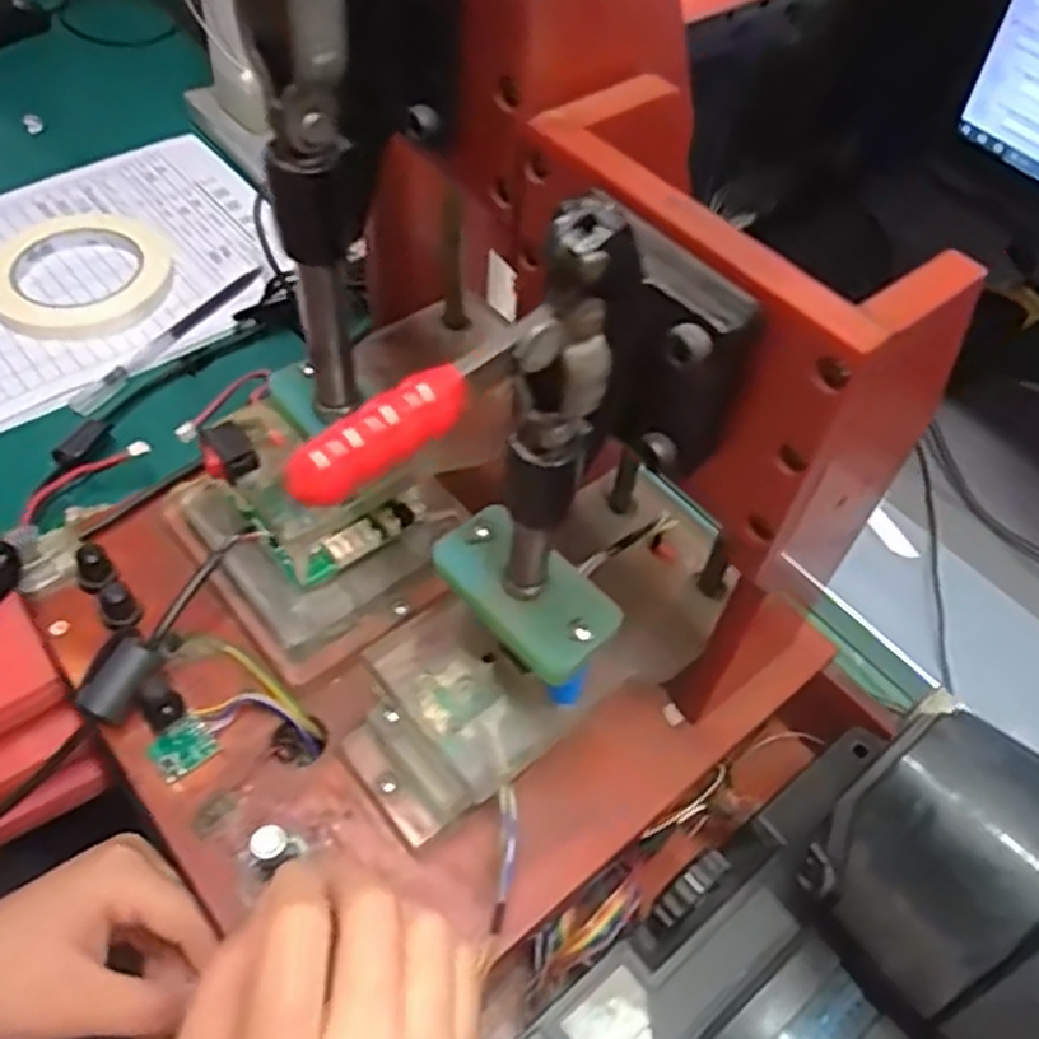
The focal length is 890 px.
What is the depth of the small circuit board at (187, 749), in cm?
32.6
